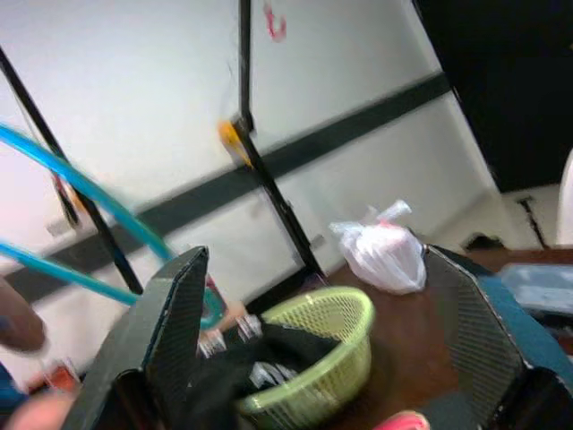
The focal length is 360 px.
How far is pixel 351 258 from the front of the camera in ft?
2.852

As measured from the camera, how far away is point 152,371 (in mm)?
67

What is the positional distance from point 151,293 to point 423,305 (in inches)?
26.99

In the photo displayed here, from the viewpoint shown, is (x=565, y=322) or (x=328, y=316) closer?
(x=565, y=322)

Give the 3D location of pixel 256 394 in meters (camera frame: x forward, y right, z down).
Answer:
(0.488, -0.041, 0.251)

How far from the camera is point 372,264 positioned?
2.598 ft

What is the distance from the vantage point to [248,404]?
45.8 cm

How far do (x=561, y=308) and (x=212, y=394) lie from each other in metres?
0.439

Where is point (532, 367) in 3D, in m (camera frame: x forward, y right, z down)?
(0.063, 0.043, 0.028)

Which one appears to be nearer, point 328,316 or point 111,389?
point 111,389

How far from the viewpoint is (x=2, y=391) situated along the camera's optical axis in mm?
968

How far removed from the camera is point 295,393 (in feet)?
1.491

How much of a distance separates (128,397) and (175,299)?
0.072 ft

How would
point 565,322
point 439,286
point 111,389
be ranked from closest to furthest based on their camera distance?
point 111,389 < point 439,286 < point 565,322

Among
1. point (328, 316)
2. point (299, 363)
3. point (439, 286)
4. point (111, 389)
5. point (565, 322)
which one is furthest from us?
point (328, 316)

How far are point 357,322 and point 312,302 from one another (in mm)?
125

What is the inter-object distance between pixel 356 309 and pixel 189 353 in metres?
0.566

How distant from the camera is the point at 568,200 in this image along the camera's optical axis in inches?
40.05

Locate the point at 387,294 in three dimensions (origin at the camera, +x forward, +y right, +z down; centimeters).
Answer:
(80.3, 22.4, 18.8)

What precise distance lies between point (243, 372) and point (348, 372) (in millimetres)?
148

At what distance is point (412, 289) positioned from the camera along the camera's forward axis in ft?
2.466

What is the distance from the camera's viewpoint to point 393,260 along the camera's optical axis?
30.14 inches
